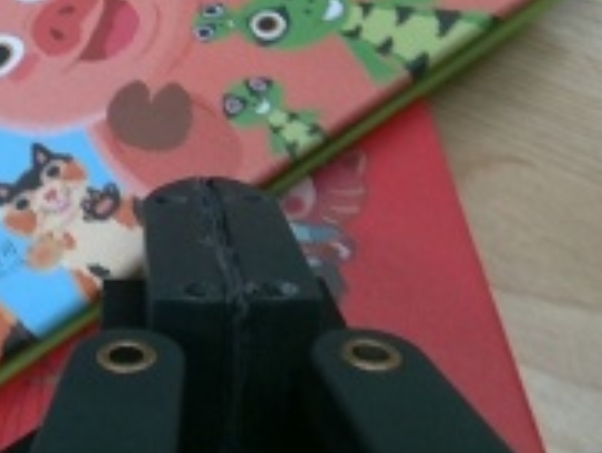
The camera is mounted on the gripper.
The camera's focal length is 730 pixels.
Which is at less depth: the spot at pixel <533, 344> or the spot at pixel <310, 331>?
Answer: The spot at pixel <310, 331>.
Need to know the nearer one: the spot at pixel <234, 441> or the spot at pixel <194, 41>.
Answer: The spot at pixel <234, 441>.
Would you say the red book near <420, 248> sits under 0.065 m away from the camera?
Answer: no
